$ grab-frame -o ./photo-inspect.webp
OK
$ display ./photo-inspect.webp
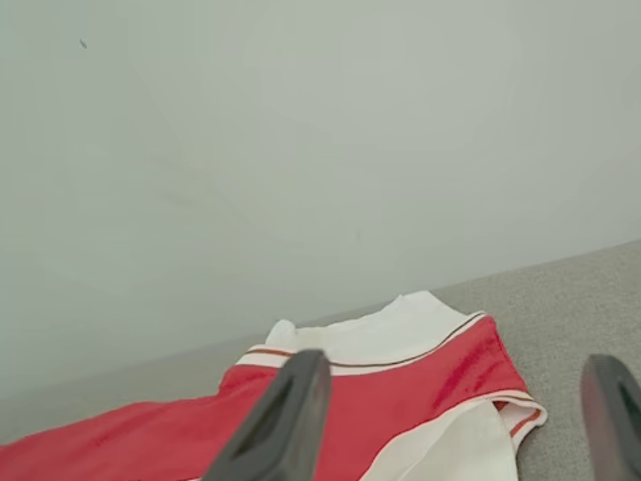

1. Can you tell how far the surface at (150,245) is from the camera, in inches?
29.0 inches
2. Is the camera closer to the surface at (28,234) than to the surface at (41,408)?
no
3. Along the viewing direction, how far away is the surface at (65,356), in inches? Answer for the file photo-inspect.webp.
31.7 inches
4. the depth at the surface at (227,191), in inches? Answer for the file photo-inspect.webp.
27.5 inches
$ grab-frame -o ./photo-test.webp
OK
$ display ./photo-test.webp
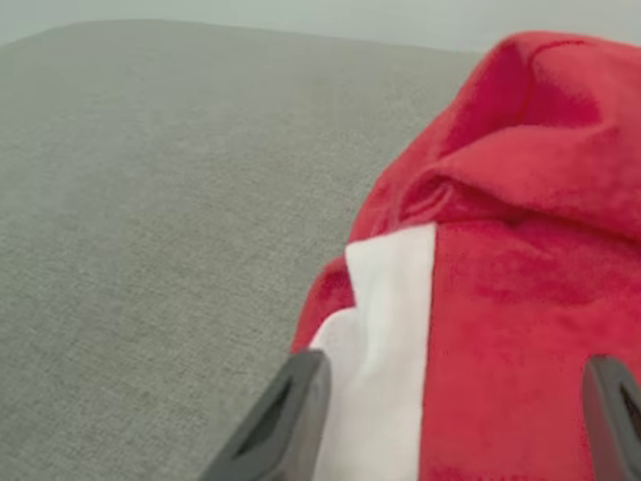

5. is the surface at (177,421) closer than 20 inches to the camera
yes
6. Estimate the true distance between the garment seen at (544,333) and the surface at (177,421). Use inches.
5.3 inches
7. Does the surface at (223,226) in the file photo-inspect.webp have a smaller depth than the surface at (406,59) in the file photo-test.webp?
no
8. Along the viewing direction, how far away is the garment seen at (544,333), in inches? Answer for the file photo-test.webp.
4.7 inches
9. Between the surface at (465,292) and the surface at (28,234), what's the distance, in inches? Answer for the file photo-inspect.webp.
20.1 inches
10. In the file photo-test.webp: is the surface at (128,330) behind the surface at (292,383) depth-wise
yes
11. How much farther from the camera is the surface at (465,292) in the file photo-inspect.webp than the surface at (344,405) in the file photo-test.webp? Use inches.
13.0 inches
